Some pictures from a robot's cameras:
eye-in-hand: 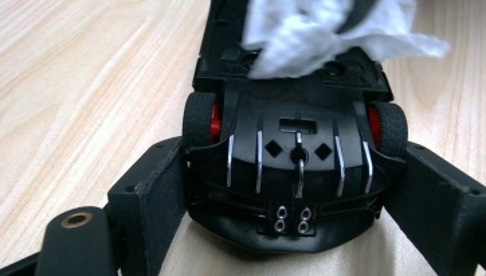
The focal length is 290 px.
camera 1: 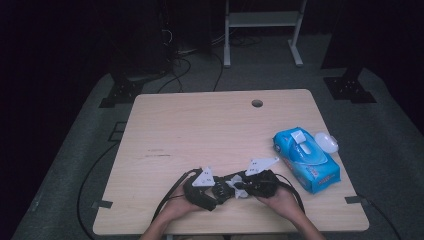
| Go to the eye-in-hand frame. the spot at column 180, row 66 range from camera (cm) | 15 |
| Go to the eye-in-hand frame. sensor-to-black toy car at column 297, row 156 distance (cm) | 7 |
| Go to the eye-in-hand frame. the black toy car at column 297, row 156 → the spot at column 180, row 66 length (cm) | 10 |
